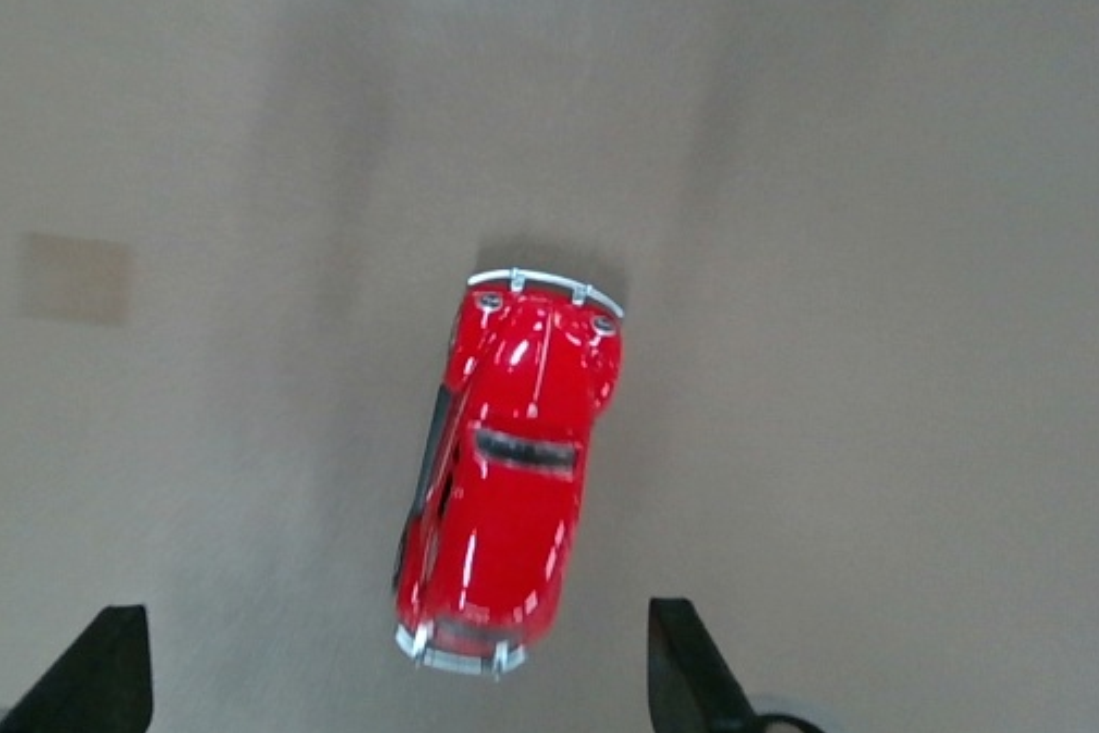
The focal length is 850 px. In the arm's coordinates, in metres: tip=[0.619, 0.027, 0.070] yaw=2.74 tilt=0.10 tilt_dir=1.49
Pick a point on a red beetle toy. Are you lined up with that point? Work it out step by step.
Red beetle toy: at (505, 470)
Where the gripper would land: (411, 484)
Error right in the picture ≈ 0.024 m
Error up in the picture ≈ 0.011 m
Picture right, in the arm's axes = (cos(yaw), sin(yaw)) = (cos(2.74), sin(2.74)) = (-0.920, 0.391)
Picture up, in the arm's axes = (-sin(yaw), cos(yaw)) = (-0.391, -0.920)
Move = error right · picture right + error up · picture up = 0.024 · (-0.920, 0.391) + 0.011 · (-0.391, -0.920) = (-0.026, -0.001) m
Goal = tip + move = (0.619, 0.027) + (-0.026, -0.001) = (0.593, 0.026) m
Length of the move = √((-0.026)² + (-0.001)²) = 0.026 m
Lined up (within 0.02 m)? 0.026 ≥ 0.02, so no
